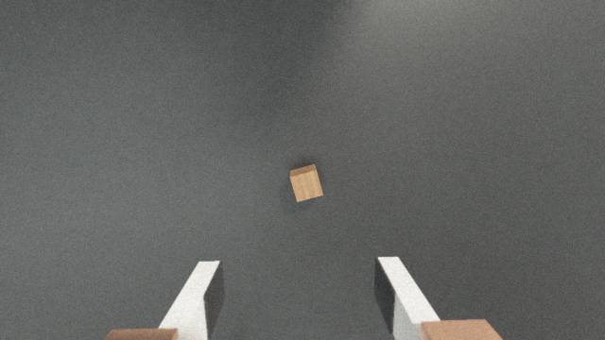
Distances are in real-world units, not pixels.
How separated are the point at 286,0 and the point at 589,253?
443 mm

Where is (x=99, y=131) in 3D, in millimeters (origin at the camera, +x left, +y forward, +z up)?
(210, 304, 40)

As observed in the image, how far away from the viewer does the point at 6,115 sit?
299 millimetres

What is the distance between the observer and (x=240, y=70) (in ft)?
0.96

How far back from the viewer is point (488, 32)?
0.29 meters

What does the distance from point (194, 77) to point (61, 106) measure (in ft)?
0.45

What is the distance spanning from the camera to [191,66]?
0.29 meters

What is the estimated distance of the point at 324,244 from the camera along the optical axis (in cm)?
33.8

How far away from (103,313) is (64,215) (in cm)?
12.8

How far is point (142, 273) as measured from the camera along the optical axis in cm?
34.3

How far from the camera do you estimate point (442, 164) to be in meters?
0.32

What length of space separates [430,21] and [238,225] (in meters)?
0.29

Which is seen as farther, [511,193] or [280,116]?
[511,193]

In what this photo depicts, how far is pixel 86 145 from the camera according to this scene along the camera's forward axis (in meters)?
0.31

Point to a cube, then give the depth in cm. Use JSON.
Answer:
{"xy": [305, 182], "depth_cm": 29.2}

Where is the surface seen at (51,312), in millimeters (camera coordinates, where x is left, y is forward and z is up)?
(302, 353, -171)

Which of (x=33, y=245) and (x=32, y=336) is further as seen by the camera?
(x=32, y=336)

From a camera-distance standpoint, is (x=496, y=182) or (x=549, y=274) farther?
(x=549, y=274)
